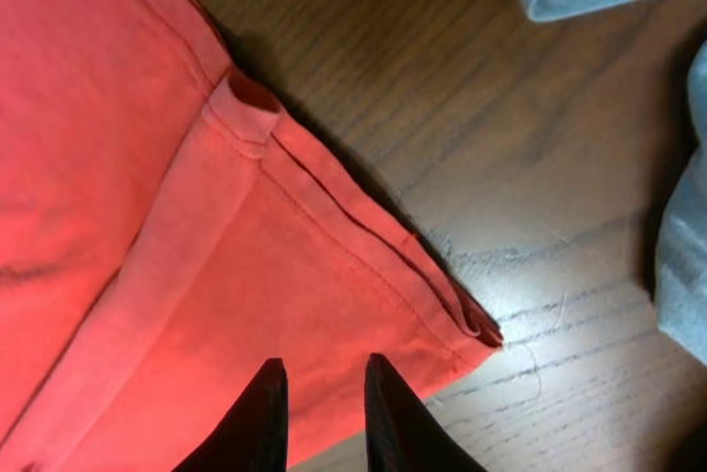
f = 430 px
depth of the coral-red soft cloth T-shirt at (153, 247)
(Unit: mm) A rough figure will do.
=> The coral-red soft cloth T-shirt sits about 202 millimeters away.
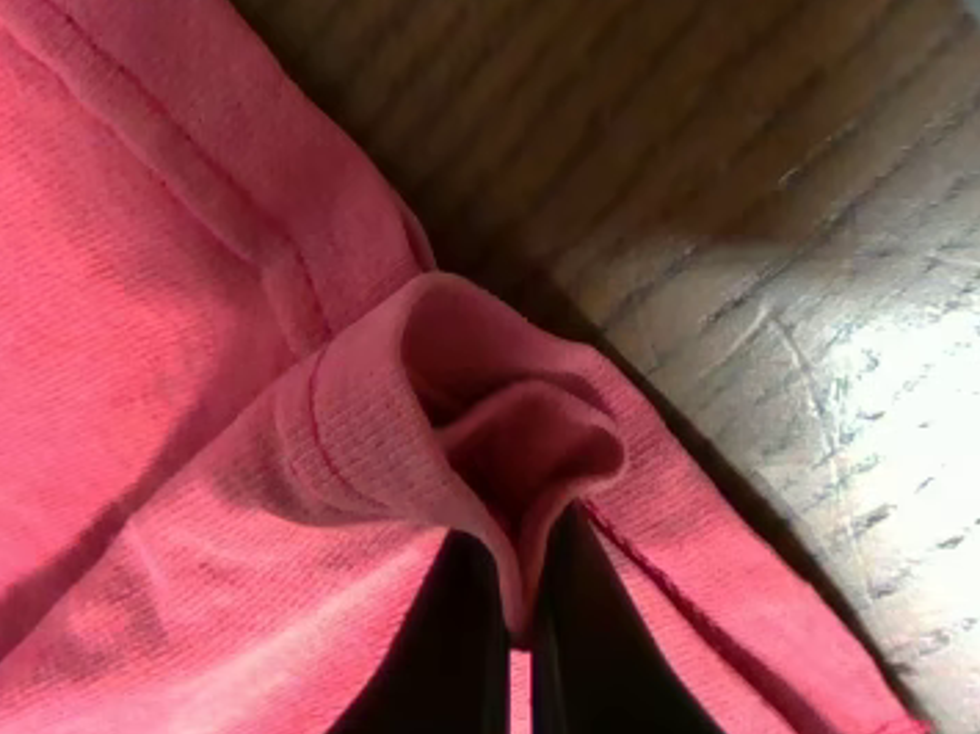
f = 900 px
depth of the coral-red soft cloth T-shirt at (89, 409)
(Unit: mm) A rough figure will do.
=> The coral-red soft cloth T-shirt sits about 105 millimeters away.
